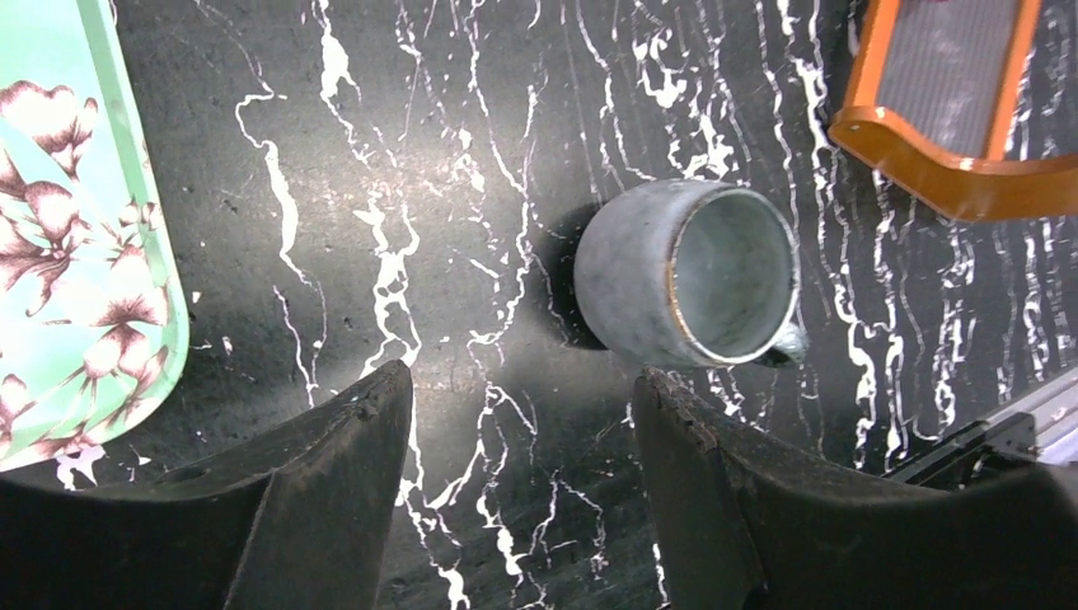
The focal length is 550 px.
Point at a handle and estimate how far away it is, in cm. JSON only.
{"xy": [791, 356], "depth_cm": 38.2}
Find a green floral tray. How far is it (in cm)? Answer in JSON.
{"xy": [92, 295], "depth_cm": 21.2}
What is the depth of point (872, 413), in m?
0.433
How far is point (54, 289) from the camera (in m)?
0.207
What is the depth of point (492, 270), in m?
0.288
